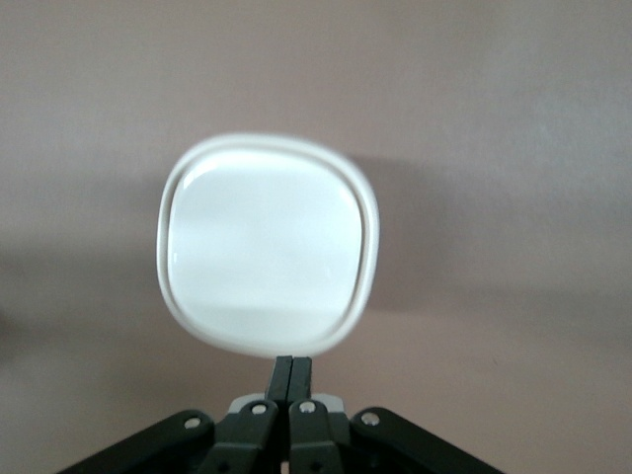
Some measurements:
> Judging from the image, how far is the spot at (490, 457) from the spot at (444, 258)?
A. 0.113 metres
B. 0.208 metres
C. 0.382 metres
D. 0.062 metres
B.
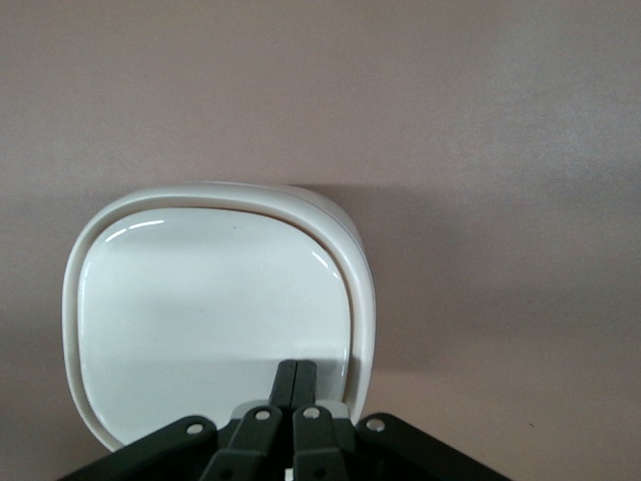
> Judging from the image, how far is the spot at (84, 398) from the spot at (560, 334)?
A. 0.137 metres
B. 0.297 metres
B.
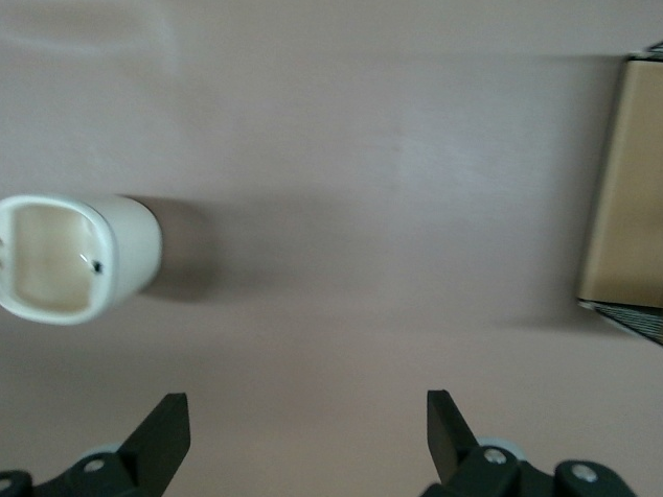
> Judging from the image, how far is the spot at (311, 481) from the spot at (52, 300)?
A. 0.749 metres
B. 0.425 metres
B.
